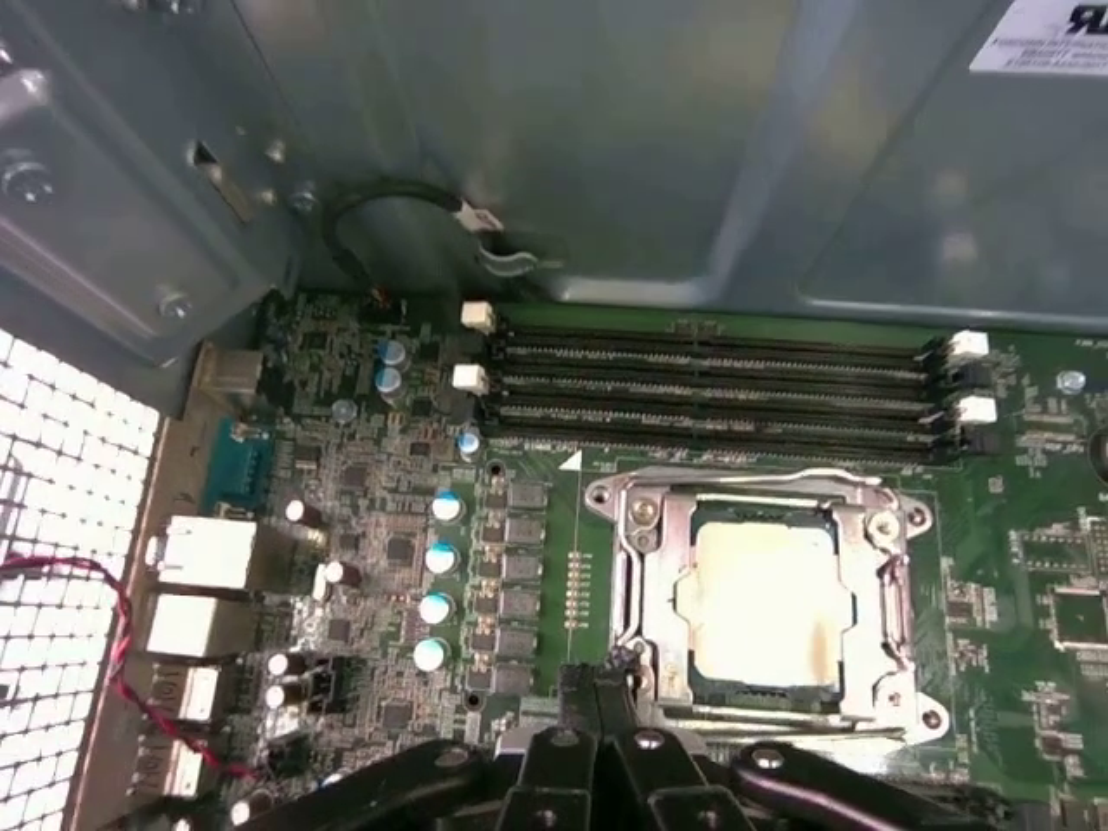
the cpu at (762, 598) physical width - 0.049 m
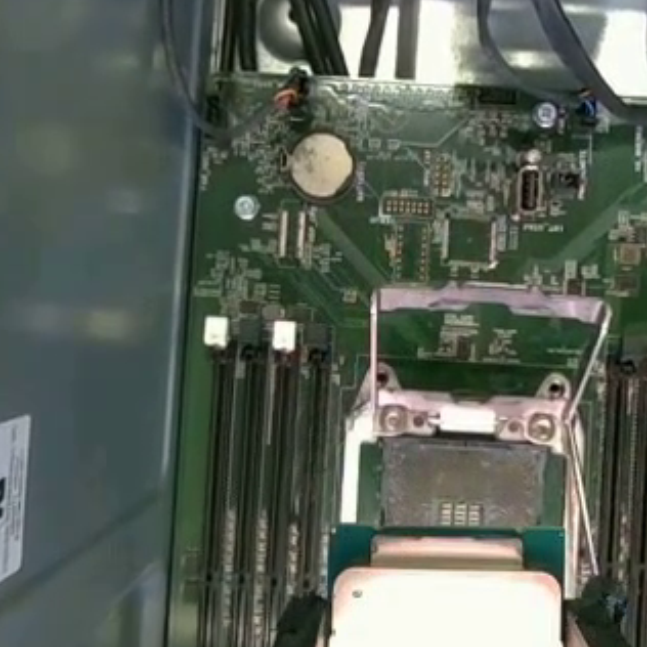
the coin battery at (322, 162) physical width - 0.020 m
